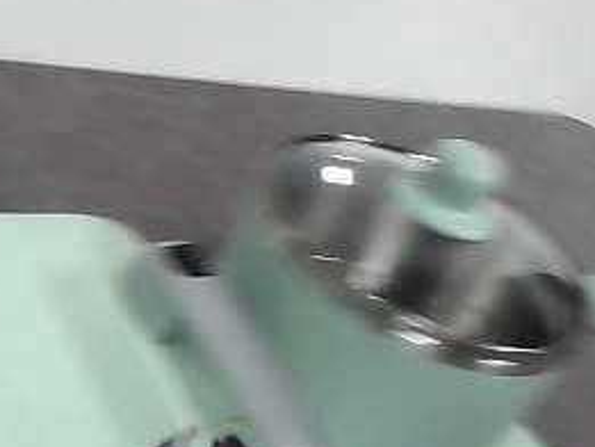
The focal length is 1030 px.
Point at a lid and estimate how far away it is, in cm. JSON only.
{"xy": [406, 233], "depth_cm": 43.9}
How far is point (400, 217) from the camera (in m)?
0.441
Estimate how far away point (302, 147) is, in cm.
48.5
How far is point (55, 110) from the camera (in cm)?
75.2
